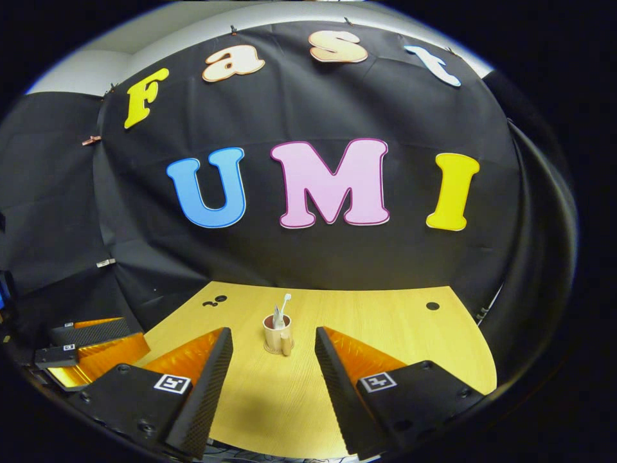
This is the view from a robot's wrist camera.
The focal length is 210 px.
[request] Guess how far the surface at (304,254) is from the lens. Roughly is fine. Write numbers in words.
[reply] Seventy-three centimetres
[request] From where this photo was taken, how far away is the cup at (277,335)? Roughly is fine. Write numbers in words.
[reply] Forty-six centimetres
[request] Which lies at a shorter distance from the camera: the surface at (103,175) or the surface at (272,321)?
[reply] The surface at (272,321)
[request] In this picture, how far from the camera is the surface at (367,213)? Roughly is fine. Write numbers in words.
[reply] Sixty-five centimetres
